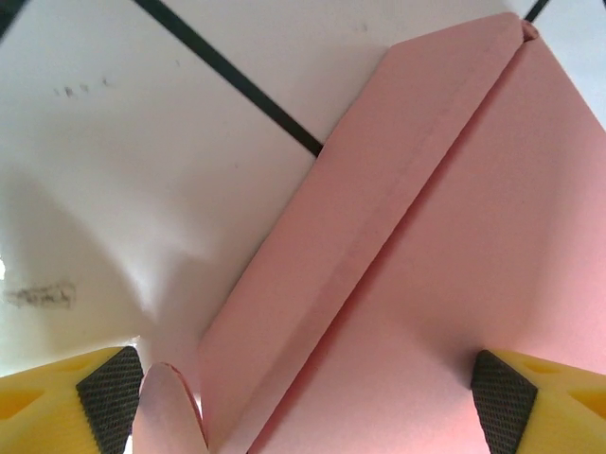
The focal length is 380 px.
Is pixel (541,382) in front of pixel (91,291), as seen from the camera? Answer in JSON.
Answer:
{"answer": true}
From this vantage point, how far off is the box at (445,237)? Measure in cm. Answer in JSON.
Answer:
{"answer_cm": 8.0}
Tell me the distance from the viewpoint to pixel (478,361). Measure in cm. Answer in JSON.
Answer:
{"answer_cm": 9.1}
From the viewpoint of this shot, is pixel (402,234) under 10 centimeters away? Answer in JSON.
Answer:
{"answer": true}
Find the distance between pixel (89,22) and the camera. Measure in cm. Answer in JSON.
Answer:
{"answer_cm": 7.6}
the depth at pixel (171,37)? Measure in cm. Answer in JSON.
Answer:
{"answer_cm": 8.2}
Depth estimate for pixel (492,61), please. Measure in cm. Answer in JSON.
Answer:
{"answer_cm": 6.6}
